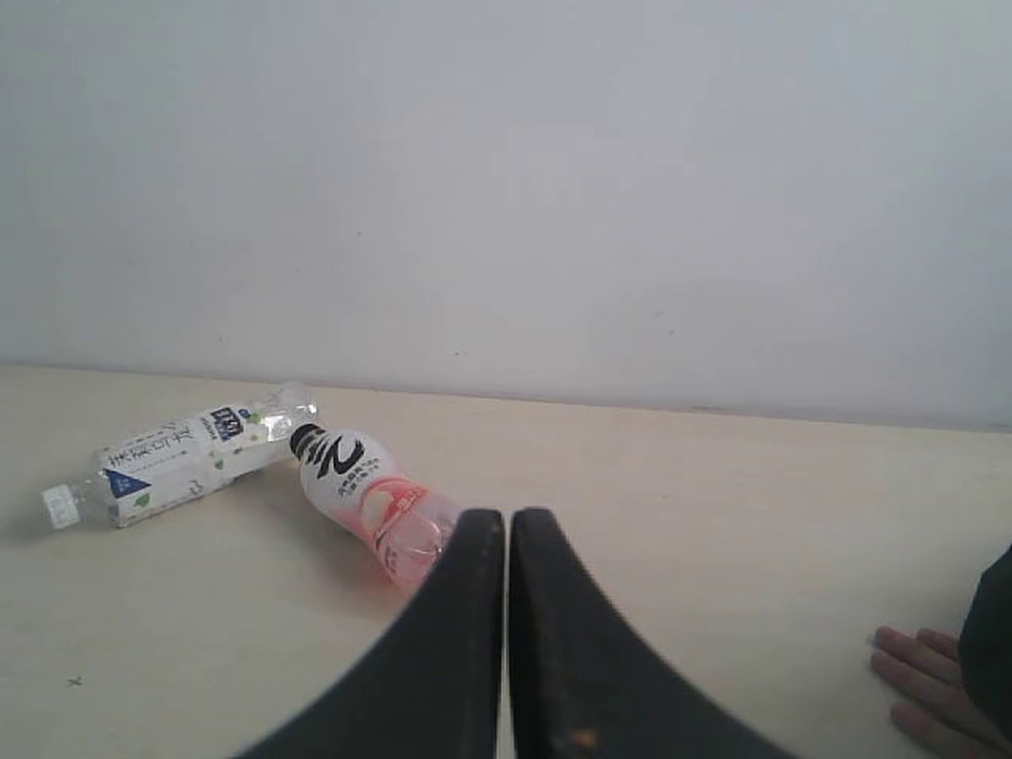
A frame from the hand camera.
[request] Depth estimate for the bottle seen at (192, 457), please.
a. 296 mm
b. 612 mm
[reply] b.
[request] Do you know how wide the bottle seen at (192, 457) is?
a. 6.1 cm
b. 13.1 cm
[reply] a.
